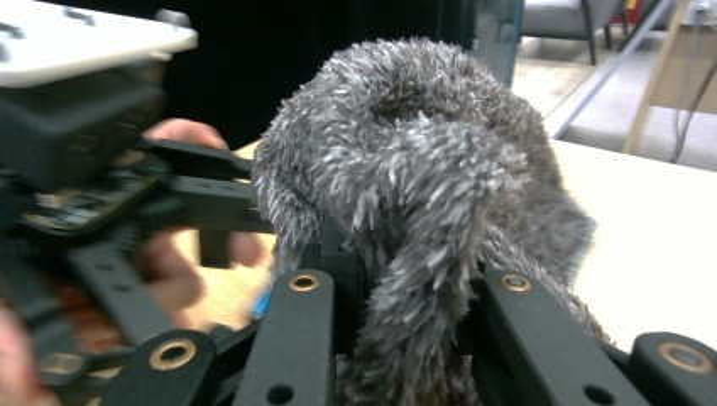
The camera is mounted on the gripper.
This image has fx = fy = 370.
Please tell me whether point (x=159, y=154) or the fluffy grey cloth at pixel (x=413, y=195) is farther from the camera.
point (x=159, y=154)
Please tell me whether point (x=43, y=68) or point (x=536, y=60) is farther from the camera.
point (x=536, y=60)
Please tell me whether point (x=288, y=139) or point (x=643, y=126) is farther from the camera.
point (x=643, y=126)
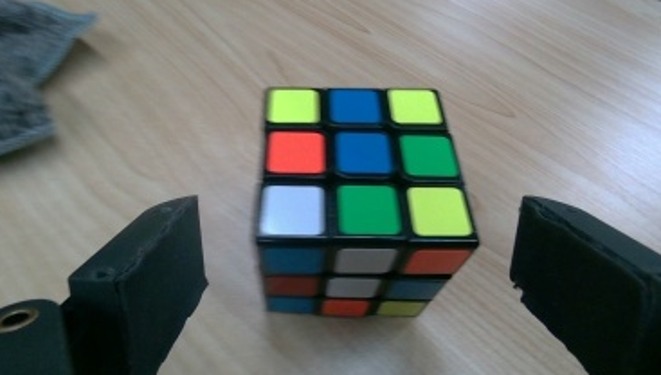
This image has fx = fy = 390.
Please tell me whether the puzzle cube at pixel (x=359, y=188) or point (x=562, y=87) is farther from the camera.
point (x=562, y=87)
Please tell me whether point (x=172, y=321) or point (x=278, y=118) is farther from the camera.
point (x=278, y=118)
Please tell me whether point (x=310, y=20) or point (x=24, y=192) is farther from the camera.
point (x=310, y=20)
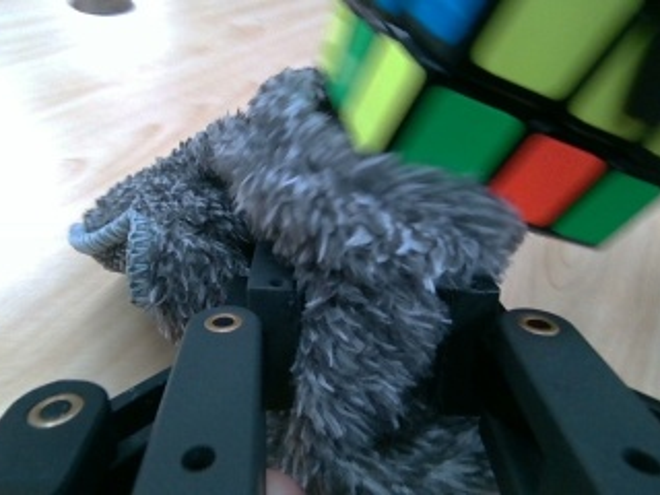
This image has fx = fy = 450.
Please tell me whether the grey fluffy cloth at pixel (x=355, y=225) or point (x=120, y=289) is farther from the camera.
point (x=120, y=289)
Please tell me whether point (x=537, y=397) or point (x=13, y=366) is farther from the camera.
point (x=13, y=366)
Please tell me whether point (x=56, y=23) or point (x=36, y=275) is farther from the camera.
point (x=56, y=23)
